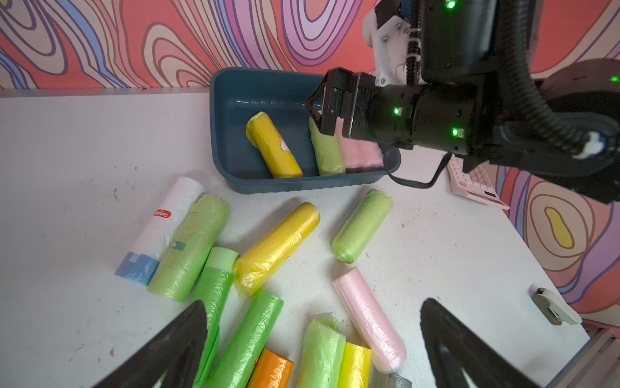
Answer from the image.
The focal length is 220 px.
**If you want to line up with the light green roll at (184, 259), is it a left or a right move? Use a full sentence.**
To reach the light green roll at (184, 259), the hand has to go left.

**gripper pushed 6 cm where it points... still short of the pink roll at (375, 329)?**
yes

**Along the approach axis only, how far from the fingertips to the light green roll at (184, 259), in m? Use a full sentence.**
To be level with the light green roll at (184, 259), the gripper must still advance 0.150 m.

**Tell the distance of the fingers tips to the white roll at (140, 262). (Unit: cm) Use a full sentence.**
Measured at the fingertips, my distance to the white roll at (140, 262) is 27.7 cm.

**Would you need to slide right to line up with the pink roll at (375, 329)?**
yes

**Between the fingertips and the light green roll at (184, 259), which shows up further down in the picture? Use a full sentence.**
In the picture, the fingertips appear further down.

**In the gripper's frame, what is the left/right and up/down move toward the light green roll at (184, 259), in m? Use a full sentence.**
The alignment correction needed for the light green roll at (184, 259) in the gripper's own frame is 0.163 m left and 0.112 m down.

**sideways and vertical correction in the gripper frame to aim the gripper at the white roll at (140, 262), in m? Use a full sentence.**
The alignment correction needed for the white roll at (140, 262) in the gripper's frame is 0.212 m left and 0.108 m down.

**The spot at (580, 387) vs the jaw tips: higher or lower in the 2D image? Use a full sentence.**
The spot at (580, 387) is lower in the 2D image.

